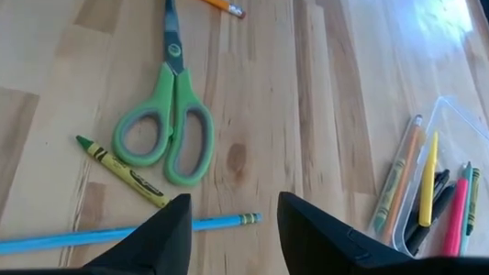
Input: From the point of view of a person staring straight into this camera, is the yellow-green crayon at <121, 171> toward their right or left?
Output: Right.
Input: A curtain is lowered over the photo from its top edge. Which of the blue pencil at <90, 237> or the yellow-green crayon at <121, 171> gets covered first?
Output: The yellow-green crayon.
Input: Suppose a hand presses on the camera-view right side of the blue pencil at <90, 237> and shoves it sideways; will the blue pencil at <90, 237> go away from the gripper or toward the gripper?
Output: Away from the gripper.
Input: If one sentence says the blue pencil at <90, 237> is not left of centre and another says the blue pencil at <90, 237> is not right of centre, which sentence is correct, the first or the second?
Output: The second.
